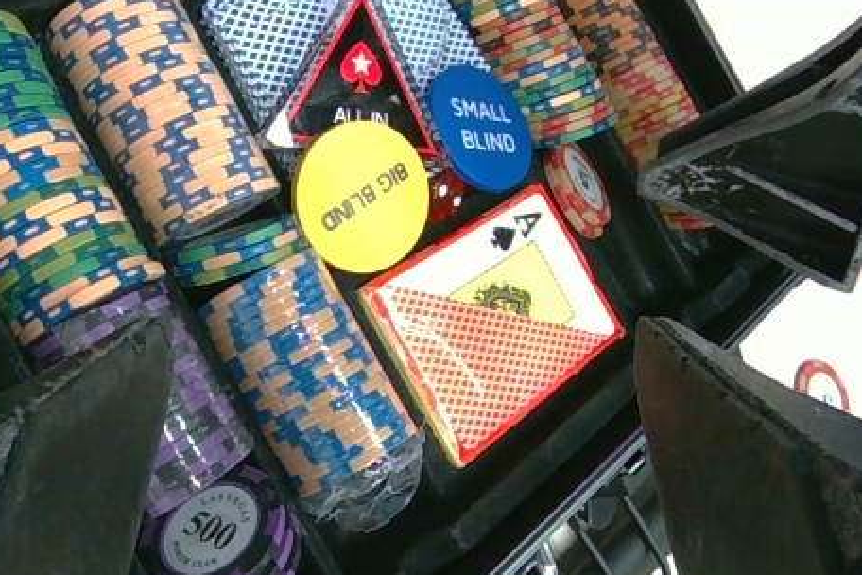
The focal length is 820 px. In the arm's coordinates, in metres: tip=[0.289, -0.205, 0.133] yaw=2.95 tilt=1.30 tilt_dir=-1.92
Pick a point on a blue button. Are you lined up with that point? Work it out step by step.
Blue button: at (479, 118)
Spot straight below the gripper: (251, 411)
Offset right in the picture ≈ 0.077 m
Offset up in the picture ≈ 0.112 m
Picture right, in the arm's axes = (cos(yaw), sin(yaw)) = (cos(2.95), sin(2.95)) = (-0.982, 0.190)
Picture up, in the arm's axes = (-sin(yaw), cos(yaw)) = (-0.190, -0.982)
Move = offset right * picture right + offset up * picture up = 0.077 * (-0.982, 0.190) + 0.112 * (-0.190, -0.982) = (-0.097, -0.095) m
Target = tip + move = (0.289, -0.205) + (-0.097, -0.095) = (0.192, -0.300) m
Distance to move = sqrt((-0.097)^2 + (-0.095)^2) = 0.136 m
Lined up (within 0.02 m)? 0.136 >= 0.02, so no
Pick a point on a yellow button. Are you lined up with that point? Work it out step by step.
Yellow button: at (362, 199)
Spot straight below the gripper: (251, 411)
Offset right in the picture ≈ 0.031 m
Offset up in the picture ≈ 0.068 m
Picture right, in the arm's axes = (cos(yaw), sin(yaw)) = (cos(2.95), sin(2.95)) = (-0.982, 0.190)
Picture up, in the arm's axes = (-sin(yaw), cos(yaw)) = (-0.190, -0.982)
Move = offset right * picture right + offset up * picture up = 0.031 * (-0.982, 0.190) + 0.068 * (-0.190, -0.982) = (-0.043, -0.061) m
Target = tip + move = (0.289, -0.205) + (-0.043, -0.061) = (0.246, -0.266) m
Distance to move = sqrt((-0.043)^2 + (-0.061)^2) = 0.075 m
Lined up (within 0.02 m)? 0.075 >= 0.02, so no
